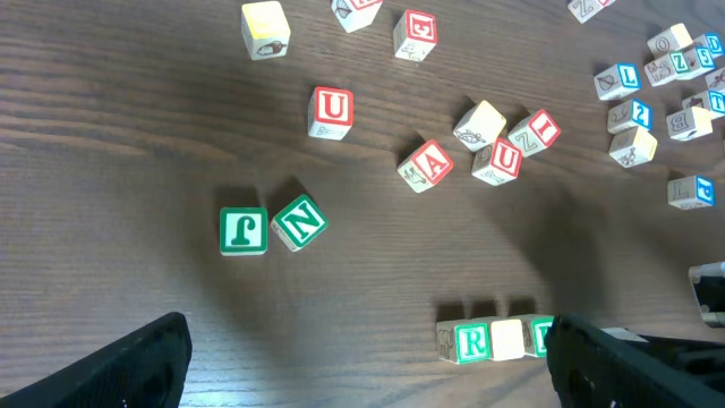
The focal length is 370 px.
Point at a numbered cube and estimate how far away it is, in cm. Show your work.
Location: (242, 221)
Edge pixels: (220, 231), (266, 231)
Size in the image = 266 - 220 = 46 px
True size ≈ 3.0 cm
Depth = focal length * true size / size in the image = 370 * 3.0 / 46 = 24.1 cm
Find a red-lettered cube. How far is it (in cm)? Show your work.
Location: (331, 109)
Edge pixels: (330, 88), (330, 138)
Size in the image = 138 - 88 = 50 px
True size ≈ 3.9 cm
Depth = focal length * true size / size in the image = 370 * 3.9 / 50 = 28.9 cm
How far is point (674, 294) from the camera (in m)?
0.41
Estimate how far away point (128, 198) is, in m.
0.25
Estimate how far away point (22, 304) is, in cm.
22.4
